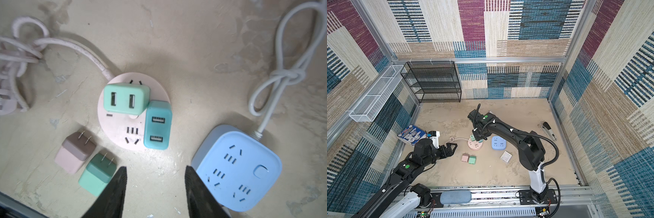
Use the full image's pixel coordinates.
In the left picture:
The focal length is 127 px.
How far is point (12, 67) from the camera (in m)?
0.168
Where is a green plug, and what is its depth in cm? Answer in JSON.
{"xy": [97, 173], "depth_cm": 19.1}
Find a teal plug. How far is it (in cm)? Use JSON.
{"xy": [157, 125], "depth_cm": 12.3}
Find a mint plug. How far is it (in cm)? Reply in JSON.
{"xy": [124, 99], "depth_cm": 12.1}
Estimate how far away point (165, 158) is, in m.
0.209
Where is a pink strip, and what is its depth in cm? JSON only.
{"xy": [114, 125], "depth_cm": 17.5}
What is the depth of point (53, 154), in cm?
22.2
